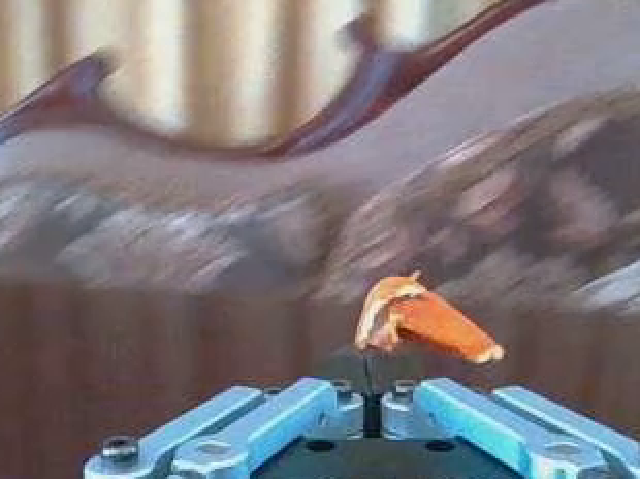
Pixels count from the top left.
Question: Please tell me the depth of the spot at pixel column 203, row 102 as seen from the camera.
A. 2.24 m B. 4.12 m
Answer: A

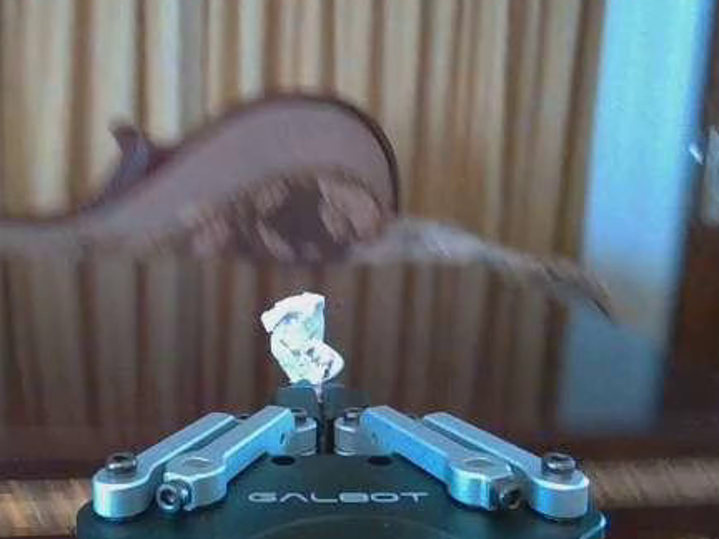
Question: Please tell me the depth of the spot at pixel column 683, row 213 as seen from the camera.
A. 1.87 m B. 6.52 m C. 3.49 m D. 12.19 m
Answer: A

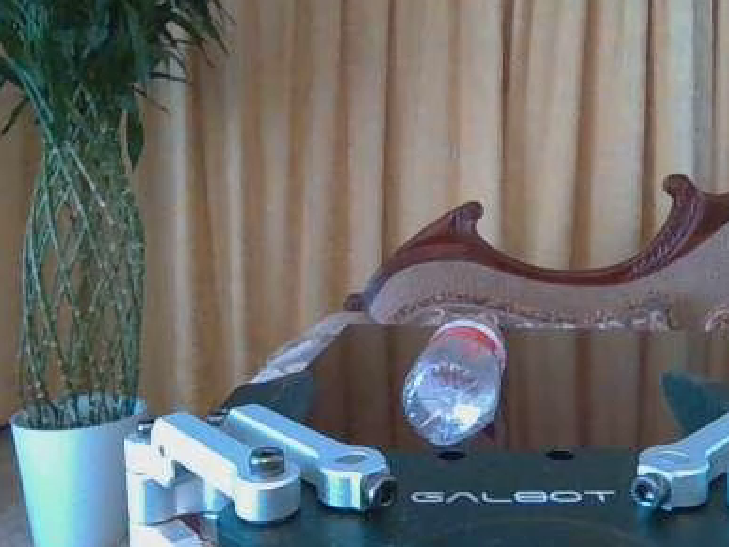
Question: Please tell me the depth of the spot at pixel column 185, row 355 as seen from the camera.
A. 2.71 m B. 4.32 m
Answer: A

